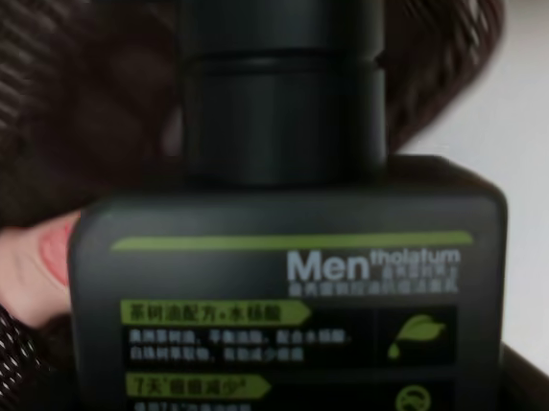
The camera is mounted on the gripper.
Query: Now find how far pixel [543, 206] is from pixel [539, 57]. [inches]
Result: ~2.7 inches.
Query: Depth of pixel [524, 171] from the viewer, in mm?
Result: ~265 millimetres.
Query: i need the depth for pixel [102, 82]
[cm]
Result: ~32.6 centimetres.
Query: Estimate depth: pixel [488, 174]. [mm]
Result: ~268 millimetres.
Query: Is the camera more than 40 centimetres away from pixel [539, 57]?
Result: No.
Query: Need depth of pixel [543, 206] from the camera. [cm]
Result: ~26.3 centimetres.
